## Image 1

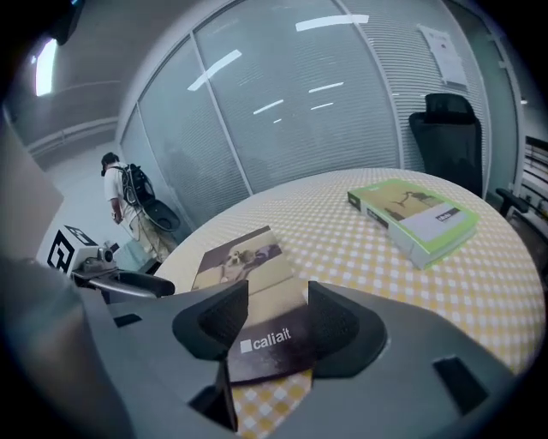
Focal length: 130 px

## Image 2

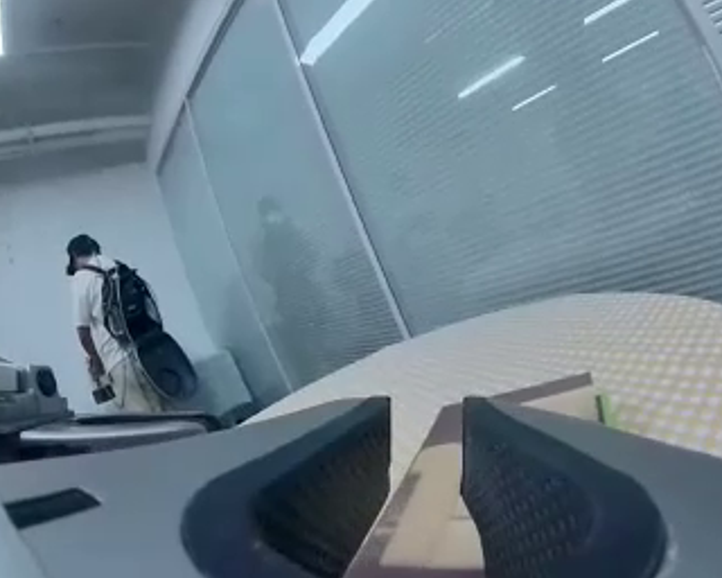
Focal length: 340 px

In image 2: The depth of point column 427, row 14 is 0.72 meters.
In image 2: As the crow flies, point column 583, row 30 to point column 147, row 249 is 3.22 meters.
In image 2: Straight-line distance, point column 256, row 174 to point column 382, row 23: 0.94 meters.
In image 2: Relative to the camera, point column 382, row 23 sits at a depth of 0.82 meters.
